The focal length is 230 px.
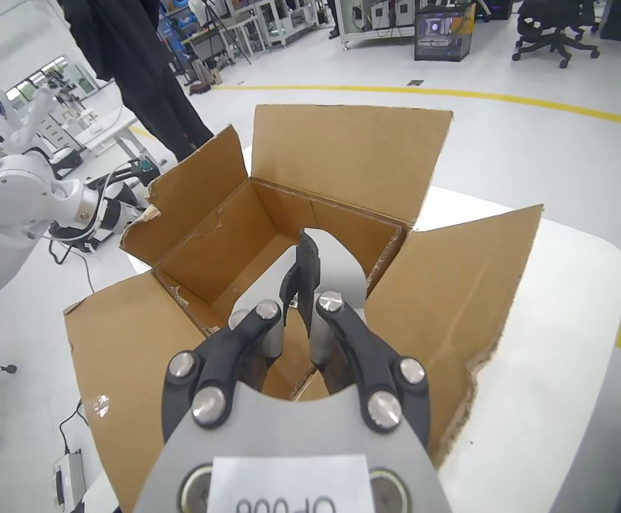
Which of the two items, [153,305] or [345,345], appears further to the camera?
[153,305]

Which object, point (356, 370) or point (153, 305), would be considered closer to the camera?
point (356, 370)

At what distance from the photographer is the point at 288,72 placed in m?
3.150

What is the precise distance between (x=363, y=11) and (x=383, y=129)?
12.119 feet

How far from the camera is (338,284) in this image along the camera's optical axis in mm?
97

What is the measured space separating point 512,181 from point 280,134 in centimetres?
140.4

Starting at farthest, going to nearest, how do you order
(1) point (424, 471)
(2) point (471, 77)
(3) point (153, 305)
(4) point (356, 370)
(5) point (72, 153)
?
(5) point (72, 153)
(2) point (471, 77)
(3) point (153, 305)
(4) point (356, 370)
(1) point (424, 471)

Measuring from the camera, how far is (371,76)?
2337mm

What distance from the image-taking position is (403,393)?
0.206 feet

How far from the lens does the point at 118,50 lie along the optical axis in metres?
0.939

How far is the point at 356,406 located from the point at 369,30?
12.906 ft

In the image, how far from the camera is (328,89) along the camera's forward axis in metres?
2.433

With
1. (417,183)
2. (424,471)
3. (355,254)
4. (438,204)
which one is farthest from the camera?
(438,204)

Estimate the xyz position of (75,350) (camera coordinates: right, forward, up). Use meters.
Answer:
(-0.244, 0.240, -0.109)

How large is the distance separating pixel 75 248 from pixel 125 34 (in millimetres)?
1897

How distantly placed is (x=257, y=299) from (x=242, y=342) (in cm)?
2.0

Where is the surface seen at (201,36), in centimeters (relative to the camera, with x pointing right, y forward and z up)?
(-158.2, 353.0, 344.0)

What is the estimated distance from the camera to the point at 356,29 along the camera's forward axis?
2796 mm

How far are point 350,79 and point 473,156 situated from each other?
5.788 feet

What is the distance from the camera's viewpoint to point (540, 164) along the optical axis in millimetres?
1143

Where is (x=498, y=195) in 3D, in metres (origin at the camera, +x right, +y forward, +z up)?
(1.017, 1.125, 0.281)

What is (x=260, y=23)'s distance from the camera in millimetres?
3678

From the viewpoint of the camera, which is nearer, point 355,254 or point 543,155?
point 355,254
